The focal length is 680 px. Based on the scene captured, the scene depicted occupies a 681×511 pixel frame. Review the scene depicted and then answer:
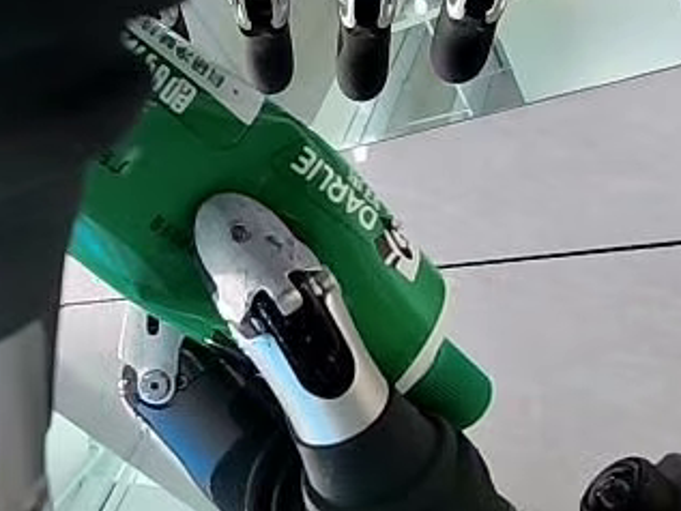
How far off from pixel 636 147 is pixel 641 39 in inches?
4.47

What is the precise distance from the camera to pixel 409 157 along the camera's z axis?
720mm

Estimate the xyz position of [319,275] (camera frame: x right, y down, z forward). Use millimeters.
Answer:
(-5, 5, 155)

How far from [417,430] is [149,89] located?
134 mm

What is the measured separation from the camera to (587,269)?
29.41 inches

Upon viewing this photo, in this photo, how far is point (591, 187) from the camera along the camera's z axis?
2.173 feet

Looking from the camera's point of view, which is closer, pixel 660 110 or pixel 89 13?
pixel 89 13

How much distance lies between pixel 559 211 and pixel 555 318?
0.597 ft

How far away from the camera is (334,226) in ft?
0.590

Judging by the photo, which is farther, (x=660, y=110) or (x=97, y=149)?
(x=660, y=110)

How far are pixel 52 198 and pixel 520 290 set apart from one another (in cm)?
78.8

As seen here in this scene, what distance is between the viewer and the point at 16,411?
0.243 feet

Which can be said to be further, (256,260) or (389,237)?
(389,237)

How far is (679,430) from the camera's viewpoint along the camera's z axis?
91.7 centimetres

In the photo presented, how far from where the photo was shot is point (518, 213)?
28.42 inches

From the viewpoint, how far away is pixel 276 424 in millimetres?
225

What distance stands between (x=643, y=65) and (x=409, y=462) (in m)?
0.475

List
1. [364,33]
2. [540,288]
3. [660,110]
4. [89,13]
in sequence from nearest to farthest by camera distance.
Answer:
[89,13] → [364,33] → [660,110] → [540,288]

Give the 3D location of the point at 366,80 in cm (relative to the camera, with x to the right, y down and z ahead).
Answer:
(0.7, -5.0, 19.3)

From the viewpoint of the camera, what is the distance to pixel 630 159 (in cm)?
62.5

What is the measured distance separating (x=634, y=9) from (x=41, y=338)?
539 millimetres

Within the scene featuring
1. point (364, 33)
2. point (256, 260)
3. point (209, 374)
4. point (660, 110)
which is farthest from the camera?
point (660, 110)

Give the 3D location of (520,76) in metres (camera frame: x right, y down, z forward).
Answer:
(0.154, -0.154, 0.585)
